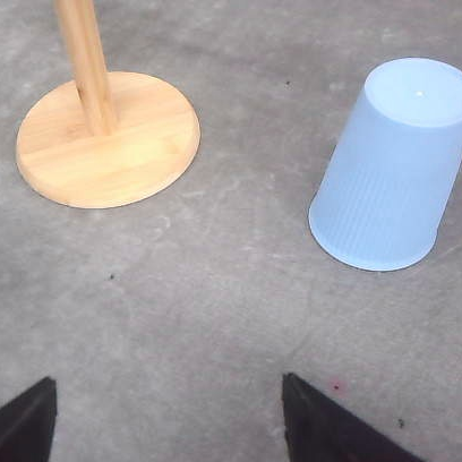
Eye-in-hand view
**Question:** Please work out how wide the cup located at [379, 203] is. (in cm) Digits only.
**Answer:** 6.6

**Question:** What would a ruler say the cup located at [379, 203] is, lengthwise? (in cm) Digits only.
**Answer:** 12.6

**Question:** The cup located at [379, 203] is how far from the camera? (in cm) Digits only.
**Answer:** 29.5

